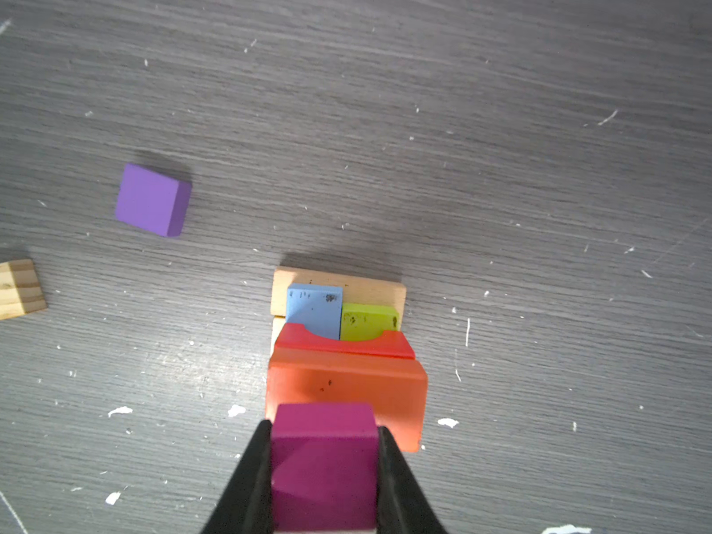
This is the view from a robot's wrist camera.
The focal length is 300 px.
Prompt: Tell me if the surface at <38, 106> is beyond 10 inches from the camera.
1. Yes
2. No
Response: 2. No

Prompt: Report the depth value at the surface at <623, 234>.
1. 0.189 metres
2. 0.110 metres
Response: 1. 0.189 metres

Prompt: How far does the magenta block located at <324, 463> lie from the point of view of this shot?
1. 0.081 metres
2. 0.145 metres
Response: 1. 0.081 metres

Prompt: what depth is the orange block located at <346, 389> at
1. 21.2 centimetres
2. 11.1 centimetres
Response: 2. 11.1 centimetres

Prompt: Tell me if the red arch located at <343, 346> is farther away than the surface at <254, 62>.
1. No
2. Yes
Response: 1. No

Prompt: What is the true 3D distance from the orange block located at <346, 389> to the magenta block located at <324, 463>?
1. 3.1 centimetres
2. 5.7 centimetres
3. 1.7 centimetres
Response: 1. 3.1 centimetres

